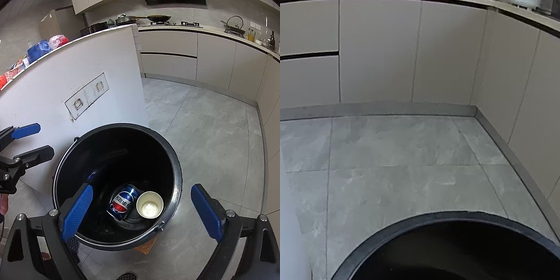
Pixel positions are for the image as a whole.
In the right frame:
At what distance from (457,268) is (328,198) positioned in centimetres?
100.9

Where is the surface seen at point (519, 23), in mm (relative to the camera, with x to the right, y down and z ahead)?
(504, -622, 1376)

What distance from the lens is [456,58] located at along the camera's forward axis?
5.750 feet

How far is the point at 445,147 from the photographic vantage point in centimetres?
163.4

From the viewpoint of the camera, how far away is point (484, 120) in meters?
1.850

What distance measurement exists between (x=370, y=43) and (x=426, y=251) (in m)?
1.511

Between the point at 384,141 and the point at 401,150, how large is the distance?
127 millimetres

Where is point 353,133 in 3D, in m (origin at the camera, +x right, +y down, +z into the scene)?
(-0.376, -0.043, 1.660)

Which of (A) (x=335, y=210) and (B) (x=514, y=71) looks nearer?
(A) (x=335, y=210)

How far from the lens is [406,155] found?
1529 millimetres

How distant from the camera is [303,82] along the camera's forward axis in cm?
163.3

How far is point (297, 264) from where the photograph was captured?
675mm

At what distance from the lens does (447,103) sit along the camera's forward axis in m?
1.919

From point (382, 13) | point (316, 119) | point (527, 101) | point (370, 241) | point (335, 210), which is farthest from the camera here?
point (316, 119)

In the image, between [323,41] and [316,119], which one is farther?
[316,119]

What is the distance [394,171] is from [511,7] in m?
1.078

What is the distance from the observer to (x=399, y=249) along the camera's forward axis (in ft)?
0.828
